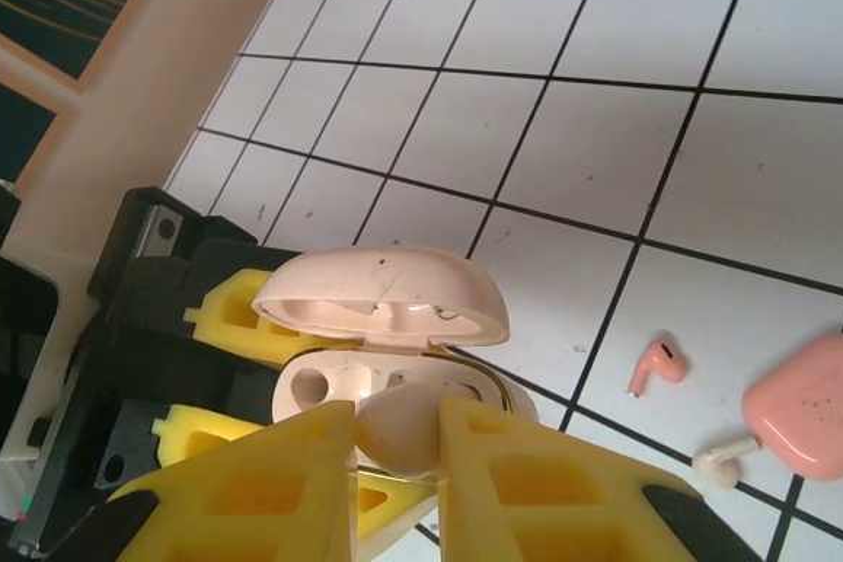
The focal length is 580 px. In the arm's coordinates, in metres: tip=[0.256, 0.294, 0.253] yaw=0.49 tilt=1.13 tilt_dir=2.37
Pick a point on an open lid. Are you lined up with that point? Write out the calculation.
Open lid: at (383, 294)
Spot straight below the gripper: (395, 430)
Offset right in the image ≈ 0.002 m
Offset up in the image ≈ 0.021 m
Image right, in the arm's axes = (cos(yaw), sin(yaw)) = (cos(0.49), sin(0.49)) = (0.882, 0.471)
Image up, in the arm's axes = (-sin(yaw), cos(yaw)) = (-0.471, 0.882)
Move = offset right × image right + offset up × image up = 0.002 × (0.882, 0.471) + 0.021 × (-0.471, 0.882) = (-0.008, 0.019) m
Goal = tip + move = (0.256, 0.294) + (-0.008, 0.019) = (0.248, 0.313) m
Length of the move = √((-0.008)² + 0.019²) = 0.021 m
Lined up (within 0.02 m)? 0.021 ≥ 0.02, so no
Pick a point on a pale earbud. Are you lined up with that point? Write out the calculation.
Pale earbud: at (725, 453)
Spot straight below the gripper: (395, 430)
Offset right in the image ≈ 0.028 m
Offset up in the image ≈ 0.028 m, ignoring height (the point only appears below the landing spot because of the viewpoint)
Image right, in the arm's axes = (cos(yaw), sin(yaw)) = (cos(0.49), sin(0.49)) = (0.882, 0.471)
Image up, in the arm's axes = (-sin(yaw), cos(yaw)) = (-0.471, 0.882)
Move = offset right × image right + offset up × image up = 0.028 × (0.882, 0.471) + 0.028 × (-0.471, 0.882) = (0.012, 0.038) m
Goal = tip + move = (0.256, 0.294) + (0.012, 0.038) = (0.268, 0.332) m
Length of the move = √(0.012² + 0.038²) = 0.040 m
Lined up (within 0.02 m)? 0.040 ≥ 0.02, so no
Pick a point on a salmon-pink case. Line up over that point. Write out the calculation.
Salmon-pink case: at (804, 414)
Spot straight below the gripper: (395, 430)
Offset right in the image ≈ 0.062 m
Offset up in the image ≈ 0.037 m
Image right, in the arm's axes = (cos(yaw), sin(yaw)) = (cos(0.49), sin(0.49)) = (0.882, 0.471)
Image up, in the arm's axes = (-sin(yaw), cos(yaw)) = (-0.471, 0.882)
Move = offset right × image right + offset up × image up = 0.062 × (0.882, 0.471) + 0.037 × (-0.471, 0.882) = (0.037, 0.062) m
Goal = tip + move = (0.256, 0.294) + (0.037, 0.062) = (0.293, 0.356) m
Length of the move = √(0.037² + 0.062²) = 0.072 m
Lined up before the move (within 0.02 m)? 0.072 ≥ 0.02, so no
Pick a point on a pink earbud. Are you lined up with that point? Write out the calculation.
Pink earbud: at (660, 363)
Spot straight below the gripper: (395, 430)
Offset right in the image ≈ 0.012 m
Offset up in the image ≈ 0.071 m
Image right, in the arm's axes = (cos(yaw), sin(yaw)) = (cos(0.49), sin(0.49)) = (0.882, 0.471)
Image up, in the arm's axes = (-sin(yaw), cos(yaw)) = (-0.471, 0.882)
Move = offset right × image right + offset up × image up = 0.012 × (0.882, 0.471) + 0.071 × (-0.471, 0.882) = (-0.023, 0.068) m
Goal = tip + move = (0.256, 0.294) + (-0.023, 0.068) = (0.233, 0.362) m
Length of the move = √((-0.023)² + 0.068²) = 0.072 m
Lined up (within 0.02 m)? 0.072 ≥ 0.02, so no
